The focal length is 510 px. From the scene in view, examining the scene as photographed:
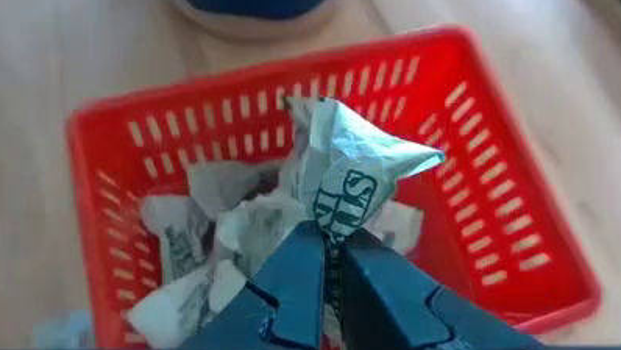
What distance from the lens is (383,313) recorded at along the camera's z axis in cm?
7.4

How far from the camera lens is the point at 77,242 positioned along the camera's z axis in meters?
0.208

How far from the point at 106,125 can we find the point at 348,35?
136 millimetres

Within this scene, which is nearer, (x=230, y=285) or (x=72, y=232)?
(x=230, y=285)

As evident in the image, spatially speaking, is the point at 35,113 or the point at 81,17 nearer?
the point at 35,113

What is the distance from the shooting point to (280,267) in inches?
3.24

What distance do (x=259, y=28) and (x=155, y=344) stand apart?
0.148 metres

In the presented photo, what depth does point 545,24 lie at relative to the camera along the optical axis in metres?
0.275

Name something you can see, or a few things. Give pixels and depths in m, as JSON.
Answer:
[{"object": "red slotted basket", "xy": [506, 236], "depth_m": 0.194}]

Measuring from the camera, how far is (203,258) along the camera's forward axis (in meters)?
0.190

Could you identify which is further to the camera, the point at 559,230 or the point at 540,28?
the point at 540,28

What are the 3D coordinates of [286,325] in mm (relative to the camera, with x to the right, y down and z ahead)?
(-3, 19, 64)

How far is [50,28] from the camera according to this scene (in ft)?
0.804

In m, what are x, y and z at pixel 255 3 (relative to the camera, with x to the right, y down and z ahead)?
(-0.025, -0.075, 0.222)

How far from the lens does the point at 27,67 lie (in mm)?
236

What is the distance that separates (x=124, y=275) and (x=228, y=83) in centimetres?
7.5

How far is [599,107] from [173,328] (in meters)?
0.228

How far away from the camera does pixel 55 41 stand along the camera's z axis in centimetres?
24.3
